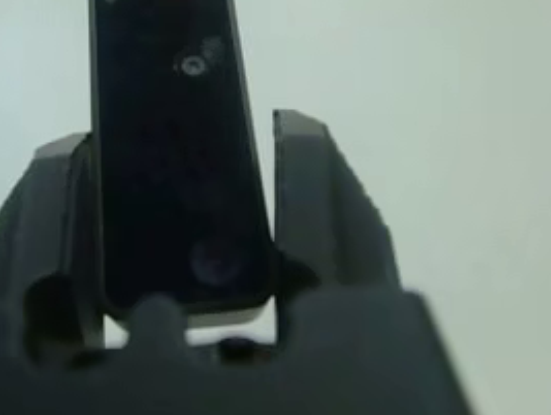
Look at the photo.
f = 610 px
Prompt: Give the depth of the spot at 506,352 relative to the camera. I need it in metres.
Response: Somewhere near 0.252 metres.

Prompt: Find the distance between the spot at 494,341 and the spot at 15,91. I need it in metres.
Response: Roughly 0.251 metres.

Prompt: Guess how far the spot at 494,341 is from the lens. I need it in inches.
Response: Somewhere near 10.0 inches.

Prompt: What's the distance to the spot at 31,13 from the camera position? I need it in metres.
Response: 0.355 metres.

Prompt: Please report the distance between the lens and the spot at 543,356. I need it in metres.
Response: Approximately 0.253 metres.

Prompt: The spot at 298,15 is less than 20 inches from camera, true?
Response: yes

